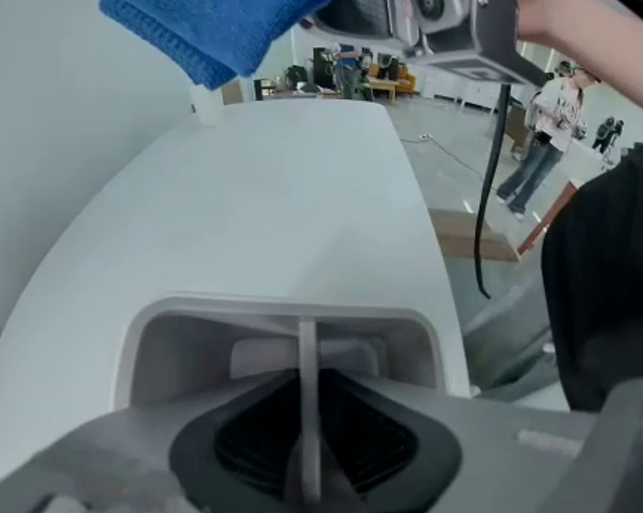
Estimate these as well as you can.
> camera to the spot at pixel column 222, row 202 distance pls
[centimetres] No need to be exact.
Looks like 28 centimetres.
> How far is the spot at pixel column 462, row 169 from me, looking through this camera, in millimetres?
Somewhere near 2252 millimetres.
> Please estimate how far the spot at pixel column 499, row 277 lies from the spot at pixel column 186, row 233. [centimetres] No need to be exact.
Just about 152 centimetres.
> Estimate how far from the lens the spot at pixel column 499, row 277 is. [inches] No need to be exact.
Maybe 45 inches.
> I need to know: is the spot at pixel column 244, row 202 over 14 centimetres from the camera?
yes
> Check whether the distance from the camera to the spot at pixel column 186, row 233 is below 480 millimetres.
yes
